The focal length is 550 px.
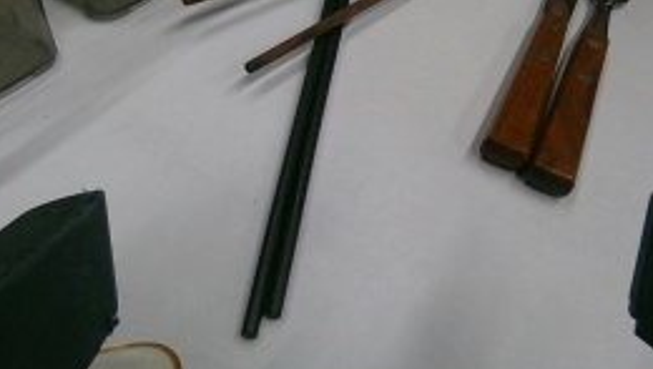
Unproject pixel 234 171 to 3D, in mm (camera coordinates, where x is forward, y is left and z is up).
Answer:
(181, 30, 4)

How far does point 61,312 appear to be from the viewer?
0.073 metres

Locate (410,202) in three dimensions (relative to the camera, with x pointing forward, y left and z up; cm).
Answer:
(18.2, -2.8, -0.6)

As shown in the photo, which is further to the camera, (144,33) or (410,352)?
(144,33)

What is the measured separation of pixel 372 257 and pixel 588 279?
6.8cm

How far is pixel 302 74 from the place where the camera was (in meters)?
0.215

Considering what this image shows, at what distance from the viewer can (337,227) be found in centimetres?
17.2

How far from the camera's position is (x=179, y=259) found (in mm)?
159

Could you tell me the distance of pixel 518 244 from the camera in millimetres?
176

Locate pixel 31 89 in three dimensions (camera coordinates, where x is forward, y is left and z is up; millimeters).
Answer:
(193, 106, 34)

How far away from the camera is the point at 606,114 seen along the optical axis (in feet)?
0.725

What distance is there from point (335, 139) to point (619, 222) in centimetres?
10.2

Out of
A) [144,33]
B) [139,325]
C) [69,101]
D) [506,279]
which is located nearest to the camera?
[139,325]

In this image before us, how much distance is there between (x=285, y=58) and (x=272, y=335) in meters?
0.117

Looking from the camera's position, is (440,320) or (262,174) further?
(262,174)

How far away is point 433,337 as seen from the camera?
15.3cm

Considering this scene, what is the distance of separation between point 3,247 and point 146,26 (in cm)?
17.3

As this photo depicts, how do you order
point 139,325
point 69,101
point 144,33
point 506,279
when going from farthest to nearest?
point 144,33
point 69,101
point 506,279
point 139,325

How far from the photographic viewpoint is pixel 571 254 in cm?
17.6

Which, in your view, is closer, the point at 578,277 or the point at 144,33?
the point at 578,277

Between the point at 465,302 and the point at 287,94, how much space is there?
0.100m

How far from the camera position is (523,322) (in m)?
0.159

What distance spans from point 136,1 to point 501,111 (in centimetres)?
15.4
